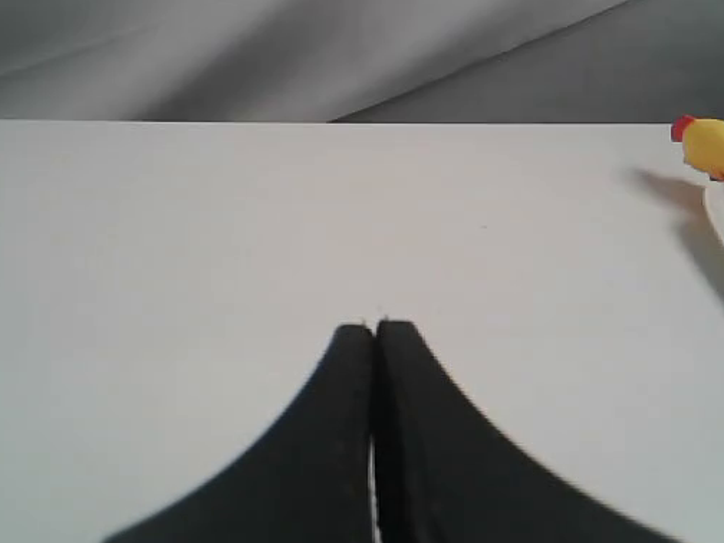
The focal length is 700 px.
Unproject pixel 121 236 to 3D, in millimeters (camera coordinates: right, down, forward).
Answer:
(-167, -25, 495)

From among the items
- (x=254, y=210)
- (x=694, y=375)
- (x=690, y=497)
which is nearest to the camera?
(x=690, y=497)

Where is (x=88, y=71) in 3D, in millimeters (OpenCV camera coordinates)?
(-344, -252, 881)

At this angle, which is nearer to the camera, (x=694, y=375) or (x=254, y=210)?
(x=694, y=375)

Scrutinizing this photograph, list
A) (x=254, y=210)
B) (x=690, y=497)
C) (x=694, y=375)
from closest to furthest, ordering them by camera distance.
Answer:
(x=690, y=497) → (x=694, y=375) → (x=254, y=210)

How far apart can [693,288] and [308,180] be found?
0.944 feet

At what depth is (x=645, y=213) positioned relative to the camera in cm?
51.9

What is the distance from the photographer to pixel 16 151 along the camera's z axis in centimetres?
60.0

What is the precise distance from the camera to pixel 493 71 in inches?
34.07

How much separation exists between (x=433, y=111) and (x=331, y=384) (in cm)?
84.8

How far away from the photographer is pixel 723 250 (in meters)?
0.48

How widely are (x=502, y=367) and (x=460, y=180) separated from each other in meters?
0.21

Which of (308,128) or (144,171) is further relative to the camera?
(308,128)

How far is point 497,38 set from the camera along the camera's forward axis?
0.84 m

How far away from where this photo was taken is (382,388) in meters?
0.10

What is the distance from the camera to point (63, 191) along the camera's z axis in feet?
1.79

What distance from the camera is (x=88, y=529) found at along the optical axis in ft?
1.01

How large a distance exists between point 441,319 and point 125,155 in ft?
1.08

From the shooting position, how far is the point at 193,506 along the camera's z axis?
0.218ft

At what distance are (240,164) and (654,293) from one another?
0.33 meters

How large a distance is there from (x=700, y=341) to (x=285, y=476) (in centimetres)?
38.7

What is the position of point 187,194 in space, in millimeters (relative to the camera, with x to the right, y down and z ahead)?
(-134, -59, 542)
